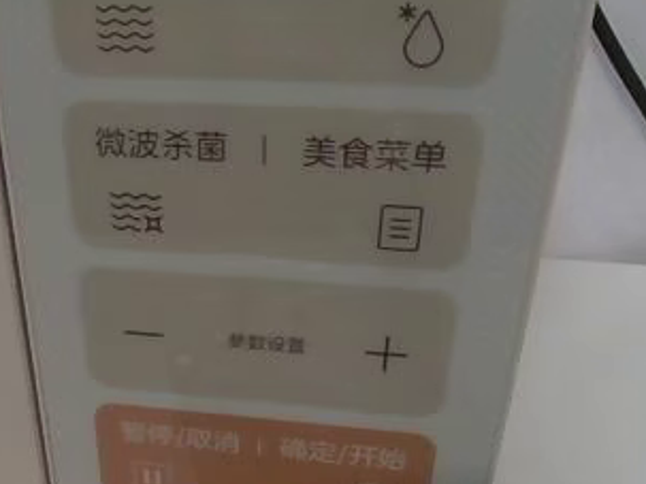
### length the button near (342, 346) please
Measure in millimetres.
About 59mm, I think.

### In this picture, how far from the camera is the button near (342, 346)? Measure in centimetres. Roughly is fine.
Somewhere near 13cm.

